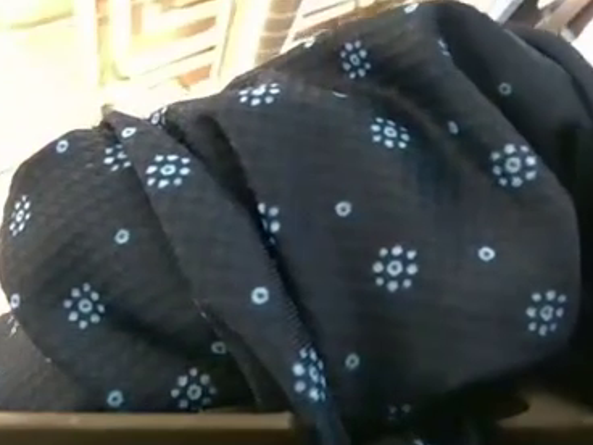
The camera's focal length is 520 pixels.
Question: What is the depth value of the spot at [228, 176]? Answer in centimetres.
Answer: 8.4 cm

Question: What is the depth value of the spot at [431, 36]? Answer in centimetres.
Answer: 8.8 cm

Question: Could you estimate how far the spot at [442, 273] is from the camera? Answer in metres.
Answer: 0.076 m

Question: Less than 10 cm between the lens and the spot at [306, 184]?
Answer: Yes

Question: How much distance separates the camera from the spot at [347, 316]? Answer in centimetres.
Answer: 7.2 cm

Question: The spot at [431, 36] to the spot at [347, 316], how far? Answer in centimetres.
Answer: 5.0 cm

